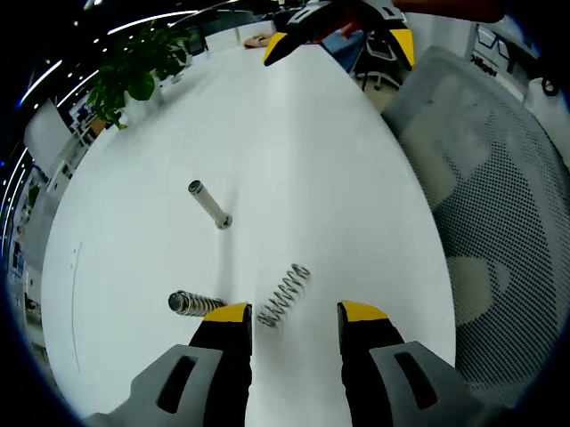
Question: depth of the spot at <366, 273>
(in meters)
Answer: Somewhere near 0.141 meters.

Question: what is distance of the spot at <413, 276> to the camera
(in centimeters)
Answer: Maybe 13.3 centimeters.

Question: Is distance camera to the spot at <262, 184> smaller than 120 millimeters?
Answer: no

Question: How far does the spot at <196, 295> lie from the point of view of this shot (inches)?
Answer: 4.2 inches from the camera.

